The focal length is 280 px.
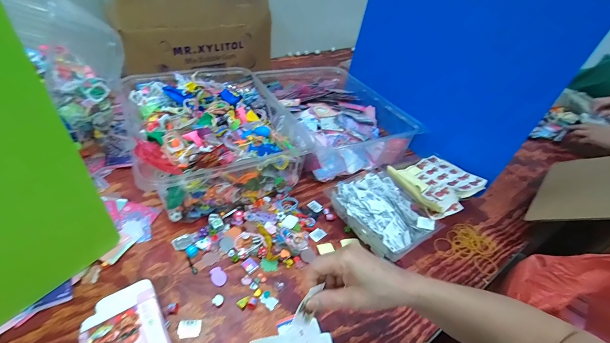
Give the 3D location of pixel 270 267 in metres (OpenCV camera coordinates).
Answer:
(-0.064, 0.177, 0.520)

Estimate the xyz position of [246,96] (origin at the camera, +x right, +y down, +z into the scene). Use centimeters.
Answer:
(-15.7, -20.2, 76.0)

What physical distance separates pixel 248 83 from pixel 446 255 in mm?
640

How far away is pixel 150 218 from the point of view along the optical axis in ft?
1.86

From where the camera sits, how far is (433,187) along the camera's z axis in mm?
665

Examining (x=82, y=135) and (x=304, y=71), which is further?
(x=304, y=71)

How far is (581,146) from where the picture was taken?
939 mm

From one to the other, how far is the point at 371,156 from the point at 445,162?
0.19 metres

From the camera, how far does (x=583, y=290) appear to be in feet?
1.49

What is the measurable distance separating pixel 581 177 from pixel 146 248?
983 millimetres

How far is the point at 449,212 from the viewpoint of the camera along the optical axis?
586 millimetres

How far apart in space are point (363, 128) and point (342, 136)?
0.259 feet

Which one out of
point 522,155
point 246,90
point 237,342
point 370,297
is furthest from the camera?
point 522,155

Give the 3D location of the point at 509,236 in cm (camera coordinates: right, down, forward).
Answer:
(46.7, 14.9, 64.4)

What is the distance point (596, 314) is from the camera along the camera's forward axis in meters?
0.56

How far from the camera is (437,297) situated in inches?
12.53

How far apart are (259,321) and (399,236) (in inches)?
11.63

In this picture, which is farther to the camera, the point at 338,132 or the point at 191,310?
the point at 338,132

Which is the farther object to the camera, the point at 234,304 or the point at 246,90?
the point at 246,90

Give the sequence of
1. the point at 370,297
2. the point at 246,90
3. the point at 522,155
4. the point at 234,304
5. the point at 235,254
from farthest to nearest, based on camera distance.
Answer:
the point at 522,155
the point at 246,90
the point at 235,254
the point at 234,304
the point at 370,297

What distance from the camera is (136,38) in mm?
799

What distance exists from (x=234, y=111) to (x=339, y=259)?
1.483 feet

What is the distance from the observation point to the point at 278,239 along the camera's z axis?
0.55 m
